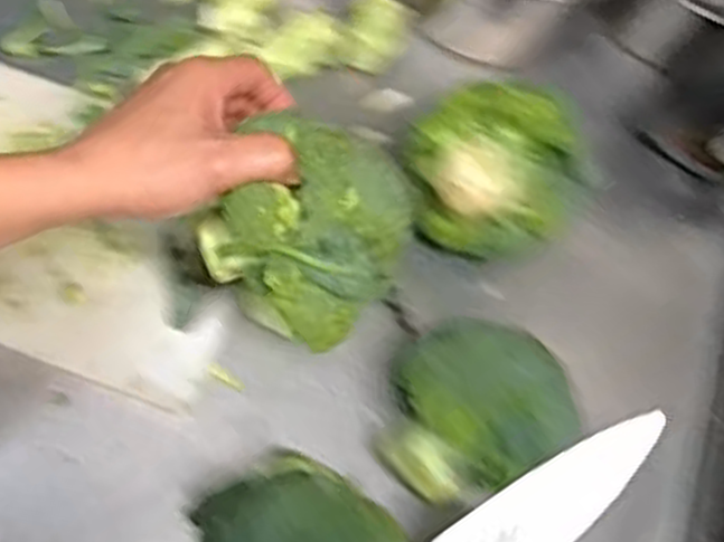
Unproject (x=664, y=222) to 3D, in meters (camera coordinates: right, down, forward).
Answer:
(0.221, -0.040, 0.740)

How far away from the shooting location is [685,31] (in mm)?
729

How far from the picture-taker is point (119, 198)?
41.9 cm

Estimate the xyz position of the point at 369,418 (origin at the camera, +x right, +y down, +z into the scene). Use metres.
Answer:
(0.001, 0.093, 0.602)

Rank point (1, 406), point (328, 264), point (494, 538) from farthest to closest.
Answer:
point (1, 406)
point (328, 264)
point (494, 538)

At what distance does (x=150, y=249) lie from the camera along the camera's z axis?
23.75 inches

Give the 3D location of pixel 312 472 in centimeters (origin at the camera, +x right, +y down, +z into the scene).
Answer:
(-3.2, 11.6, 54.3)

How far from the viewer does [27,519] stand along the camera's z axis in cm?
56.6

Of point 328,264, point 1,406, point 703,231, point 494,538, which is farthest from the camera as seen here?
point 703,231

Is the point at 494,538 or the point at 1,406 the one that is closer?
the point at 494,538

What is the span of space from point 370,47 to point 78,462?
373 mm

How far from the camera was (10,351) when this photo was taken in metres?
0.577

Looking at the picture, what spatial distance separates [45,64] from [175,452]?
309 mm

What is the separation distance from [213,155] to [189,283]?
0.643ft

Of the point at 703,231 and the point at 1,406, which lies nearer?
the point at 1,406

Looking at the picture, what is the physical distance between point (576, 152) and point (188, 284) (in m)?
0.261

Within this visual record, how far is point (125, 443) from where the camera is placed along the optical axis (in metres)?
0.588

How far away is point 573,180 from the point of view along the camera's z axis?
0.601 m

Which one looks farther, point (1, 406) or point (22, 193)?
point (1, 406)

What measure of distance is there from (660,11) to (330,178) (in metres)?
0.398

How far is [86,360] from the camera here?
1.934ft

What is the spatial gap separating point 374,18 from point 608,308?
0.273 metres

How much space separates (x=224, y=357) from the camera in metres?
0.607
